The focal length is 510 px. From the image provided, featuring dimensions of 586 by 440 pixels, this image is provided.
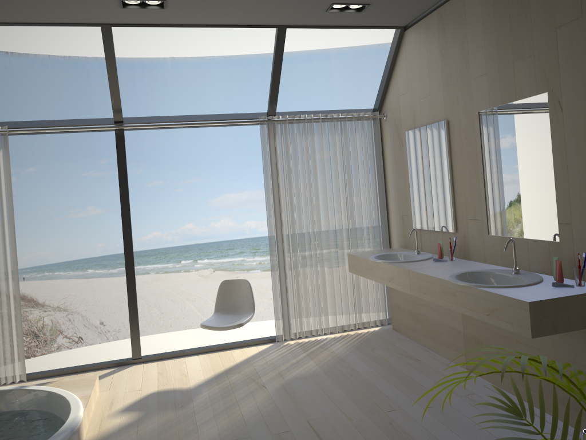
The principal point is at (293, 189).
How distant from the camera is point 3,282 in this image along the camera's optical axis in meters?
4.09

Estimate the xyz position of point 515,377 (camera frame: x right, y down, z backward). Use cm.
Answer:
(139, 117, -317)

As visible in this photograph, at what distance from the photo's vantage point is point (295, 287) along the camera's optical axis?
475 cm

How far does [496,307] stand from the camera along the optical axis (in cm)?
267

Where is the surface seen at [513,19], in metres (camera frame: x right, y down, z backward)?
(1.37, -1.05, -3.14)

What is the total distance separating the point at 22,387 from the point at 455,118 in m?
3.70

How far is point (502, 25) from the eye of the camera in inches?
128

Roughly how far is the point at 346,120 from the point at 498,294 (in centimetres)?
258

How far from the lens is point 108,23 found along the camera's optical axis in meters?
3.81

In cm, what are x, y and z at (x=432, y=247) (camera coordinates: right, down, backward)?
(118, 49, -429)

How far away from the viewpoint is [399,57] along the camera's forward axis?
15.1ft

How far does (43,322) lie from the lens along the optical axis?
43.1 feet

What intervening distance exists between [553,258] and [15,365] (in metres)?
4.02

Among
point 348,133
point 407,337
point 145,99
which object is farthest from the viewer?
point 145,99

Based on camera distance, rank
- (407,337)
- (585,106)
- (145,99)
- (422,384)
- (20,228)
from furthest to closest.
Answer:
(145,99)
(20,228)
(407,337)
(422,384)
(585,106)

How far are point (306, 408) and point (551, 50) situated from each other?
103 inches

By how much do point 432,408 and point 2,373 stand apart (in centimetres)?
333

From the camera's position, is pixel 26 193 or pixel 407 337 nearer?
pixel 407 337

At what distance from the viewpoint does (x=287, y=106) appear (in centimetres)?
1499

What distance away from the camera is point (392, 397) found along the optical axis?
10.8 ft

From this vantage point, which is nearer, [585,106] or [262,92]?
[585,106]

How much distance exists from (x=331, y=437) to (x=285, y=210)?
7.27 feet

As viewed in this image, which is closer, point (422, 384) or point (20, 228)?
point (422, 384)
